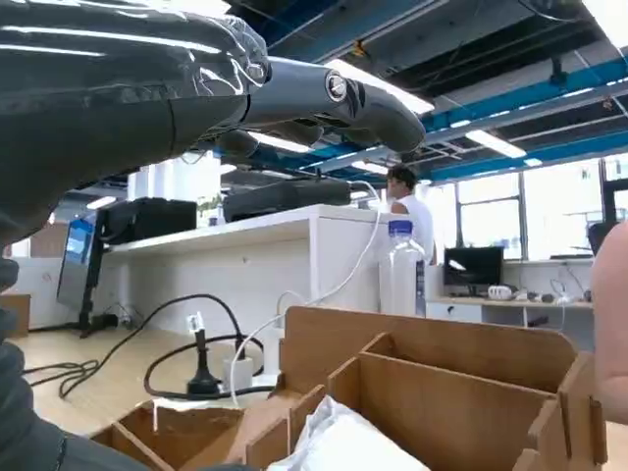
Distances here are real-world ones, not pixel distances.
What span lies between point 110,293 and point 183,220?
529mm

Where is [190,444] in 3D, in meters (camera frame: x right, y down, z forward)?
(-0.076, 0.128, 0.254)

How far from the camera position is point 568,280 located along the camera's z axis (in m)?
1.975

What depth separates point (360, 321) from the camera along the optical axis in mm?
249

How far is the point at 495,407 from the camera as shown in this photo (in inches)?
6.38

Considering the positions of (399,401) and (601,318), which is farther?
(601,318)

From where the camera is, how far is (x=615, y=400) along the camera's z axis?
0.538 metres

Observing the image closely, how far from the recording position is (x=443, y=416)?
178 millimetres

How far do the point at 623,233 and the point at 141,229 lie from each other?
101.2 cm

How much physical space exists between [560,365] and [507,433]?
35 millimetres

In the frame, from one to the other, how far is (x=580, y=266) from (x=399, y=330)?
2091mm

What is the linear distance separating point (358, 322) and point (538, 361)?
101 millimetres

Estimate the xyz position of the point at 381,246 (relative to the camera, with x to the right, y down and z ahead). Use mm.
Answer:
(88, 15, 558)

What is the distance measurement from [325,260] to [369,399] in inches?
12.07

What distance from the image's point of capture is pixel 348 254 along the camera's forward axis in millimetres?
532

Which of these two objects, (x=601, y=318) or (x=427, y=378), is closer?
(x=427, y=378)

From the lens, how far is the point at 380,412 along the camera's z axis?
0.665ft

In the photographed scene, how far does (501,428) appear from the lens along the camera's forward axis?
0.524 ft

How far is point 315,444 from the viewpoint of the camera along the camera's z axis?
0.581 feet

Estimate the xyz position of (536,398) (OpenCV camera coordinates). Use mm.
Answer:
(80, 59, 151)
